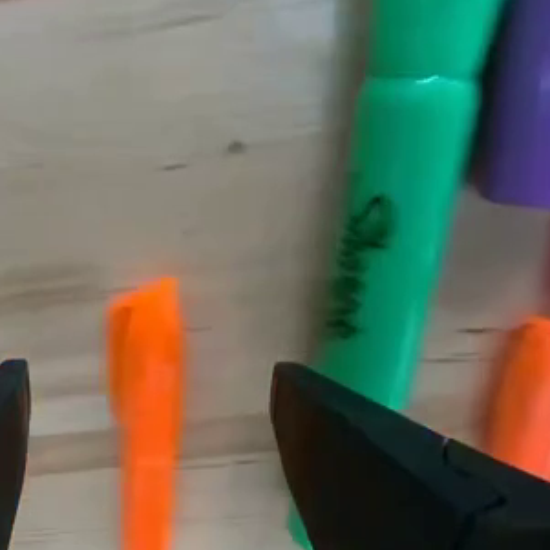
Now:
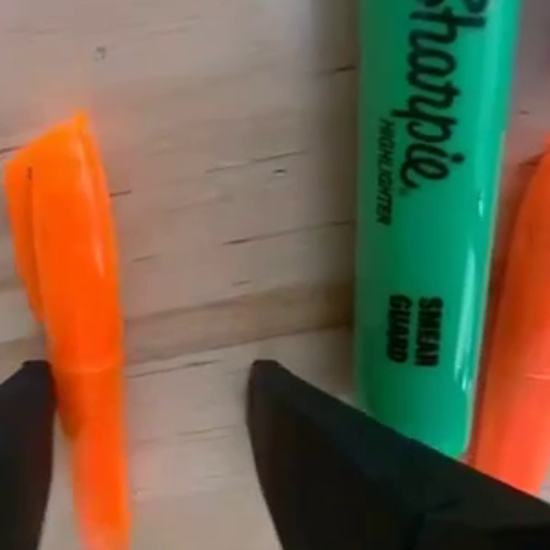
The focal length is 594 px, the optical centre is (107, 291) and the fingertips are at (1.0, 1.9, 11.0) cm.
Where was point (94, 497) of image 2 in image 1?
out of view
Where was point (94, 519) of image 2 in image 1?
out of view
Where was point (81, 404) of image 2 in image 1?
[139, 481]
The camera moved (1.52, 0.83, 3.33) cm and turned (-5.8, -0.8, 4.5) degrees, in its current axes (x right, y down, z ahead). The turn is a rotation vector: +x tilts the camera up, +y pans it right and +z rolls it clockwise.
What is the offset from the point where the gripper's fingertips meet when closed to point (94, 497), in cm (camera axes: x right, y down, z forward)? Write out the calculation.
Same point in image 1: out of view, so can't triangulate
Depth ~ 10.1 cm
Right of the camera = (x - centre x) * depth / focal length = (94 - 107) * 10.1 / 594 = -0.2 cm
Down from the camera = (y - centre y) * depth / focal length = (497 - 291) * 10.1 / 594 = 3.5 cm
Offset = (right, down, depth) - fingertips = (-0.2, 3.5, 10.1) - (1.0, 1.9, 11.0) = (-1.2, 1.6, -0.9) cm
Is that point where the fingertips would close? maybe
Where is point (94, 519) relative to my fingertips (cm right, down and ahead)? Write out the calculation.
Same point in image 1: out of view, so can't triangulate
Depth ~ 10.3 cm
Right of the camera = (x - centre x) * depth / focal length = (94 - 107) * 10.3 / 594 = -0.2 cm
Down from the camera = (y - centre y) * depth / focal length = (519 - 291) * 10.3 / 594 = 4.0 cm
Offset = (right, down, depth) - fingertips = (-0.2, 4.0, 10.3) - (1.0, 1.9, 11.0) = (-1.2, 2.1, -0.7) cm
Is that point where the fingertips would close? maybe
